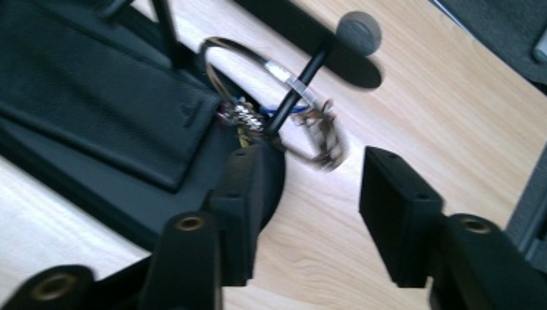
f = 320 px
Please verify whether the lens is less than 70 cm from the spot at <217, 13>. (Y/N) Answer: Y
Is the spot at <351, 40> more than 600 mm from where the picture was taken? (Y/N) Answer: N
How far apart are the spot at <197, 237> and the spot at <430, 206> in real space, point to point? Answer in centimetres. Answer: 5.2 cm
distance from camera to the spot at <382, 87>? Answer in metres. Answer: 0.330 m
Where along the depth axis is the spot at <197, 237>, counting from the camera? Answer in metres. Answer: 0.066 m
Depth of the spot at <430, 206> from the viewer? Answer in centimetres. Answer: 7.1 cm
